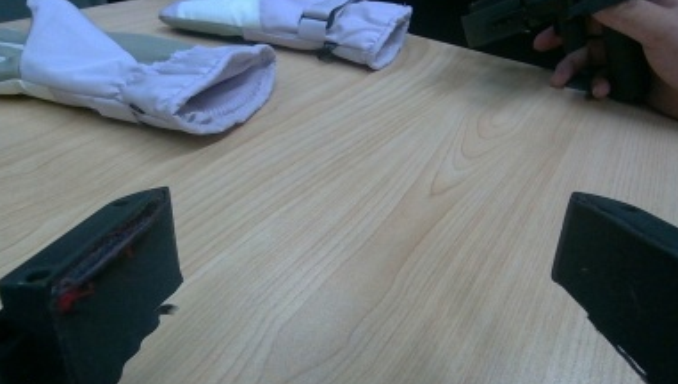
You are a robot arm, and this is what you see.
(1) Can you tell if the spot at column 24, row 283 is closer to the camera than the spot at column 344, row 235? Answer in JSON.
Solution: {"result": true}
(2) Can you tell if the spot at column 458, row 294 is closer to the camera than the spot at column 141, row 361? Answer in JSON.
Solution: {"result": false}
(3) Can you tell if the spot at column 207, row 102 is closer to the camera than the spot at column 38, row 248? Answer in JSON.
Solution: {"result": false}
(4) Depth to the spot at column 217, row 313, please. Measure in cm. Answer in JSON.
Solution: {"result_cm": 14.3}
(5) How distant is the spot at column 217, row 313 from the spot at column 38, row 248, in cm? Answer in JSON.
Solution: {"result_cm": 8.8}
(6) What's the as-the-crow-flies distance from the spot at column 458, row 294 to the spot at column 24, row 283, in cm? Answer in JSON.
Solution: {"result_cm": 14.2}
